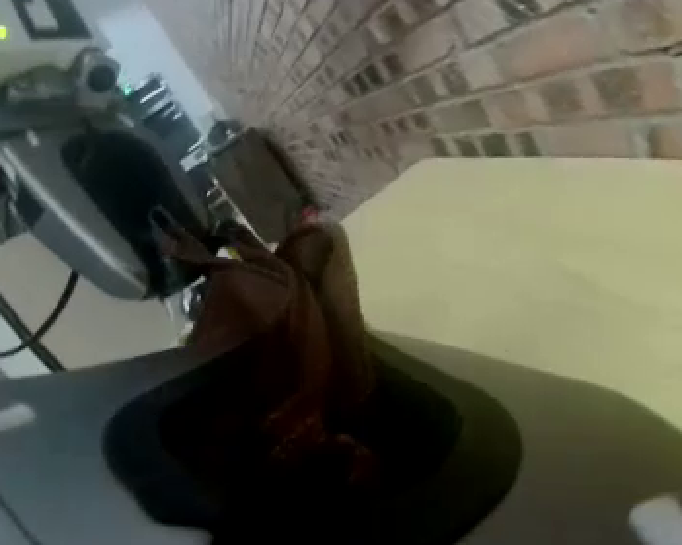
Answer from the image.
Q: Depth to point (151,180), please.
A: It's 15.7 cm away.
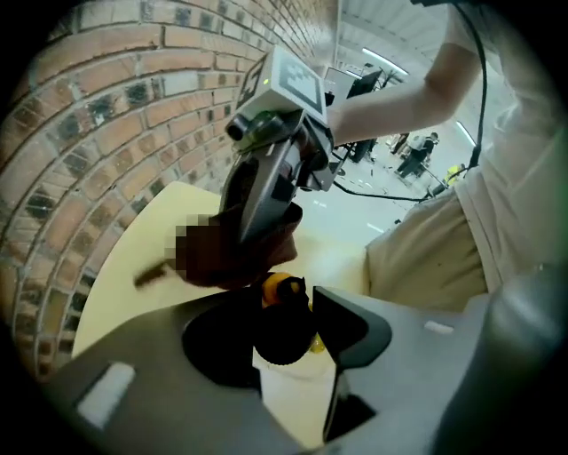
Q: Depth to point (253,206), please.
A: It's 9.8 cm away.
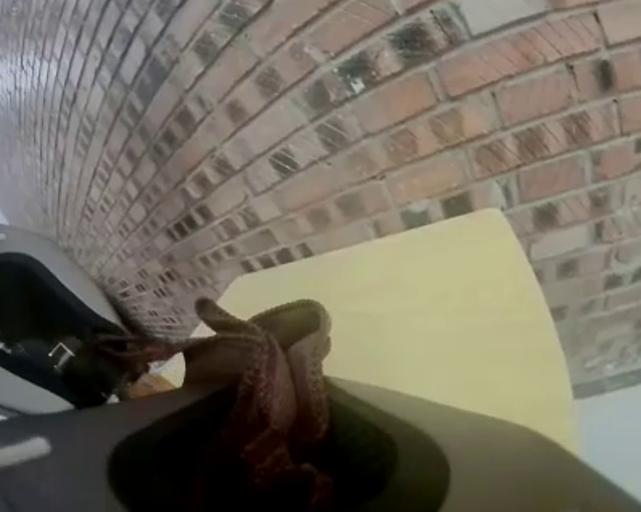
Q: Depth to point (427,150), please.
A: It's 32.4 cm away.
